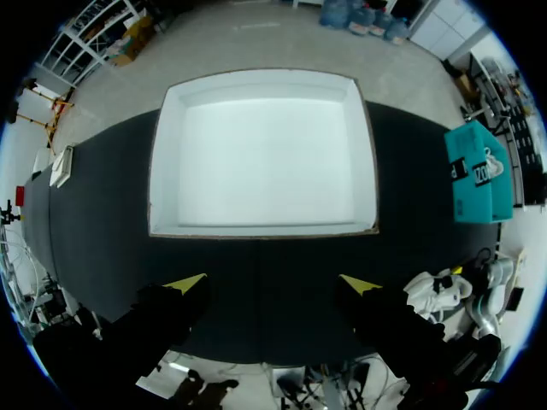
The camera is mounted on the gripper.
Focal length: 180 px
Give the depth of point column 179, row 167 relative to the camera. 34.9 cm
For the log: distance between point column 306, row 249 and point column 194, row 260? 23.7 cm
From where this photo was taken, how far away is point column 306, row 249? 34.9 cm
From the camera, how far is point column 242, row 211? 34.9 cm
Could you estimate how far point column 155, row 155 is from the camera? 25.6 cm
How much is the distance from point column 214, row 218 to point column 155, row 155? 16.9 cm
